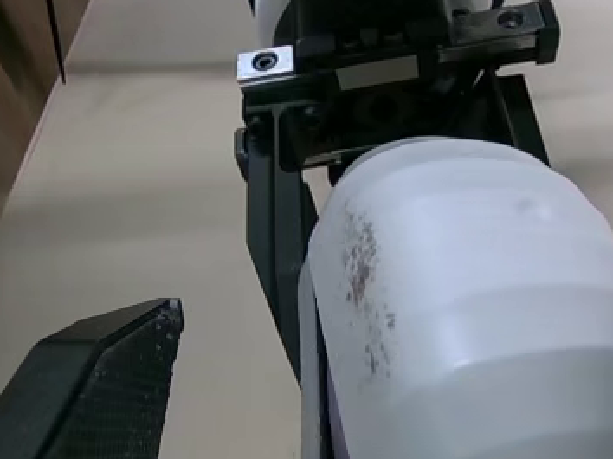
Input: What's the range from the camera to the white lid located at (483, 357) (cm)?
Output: Its depth is about 8 centimeters.
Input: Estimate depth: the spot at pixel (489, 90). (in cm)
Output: 17 centimeters, roughly.
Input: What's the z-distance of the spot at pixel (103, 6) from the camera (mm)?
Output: Estimated at 413 millimeters.
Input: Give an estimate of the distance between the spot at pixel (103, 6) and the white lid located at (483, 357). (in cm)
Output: Roughly 39 centimeters in a straight line.
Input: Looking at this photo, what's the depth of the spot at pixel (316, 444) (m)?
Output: Roughly 0.11 meters.
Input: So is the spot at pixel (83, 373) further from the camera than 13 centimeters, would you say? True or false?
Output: False
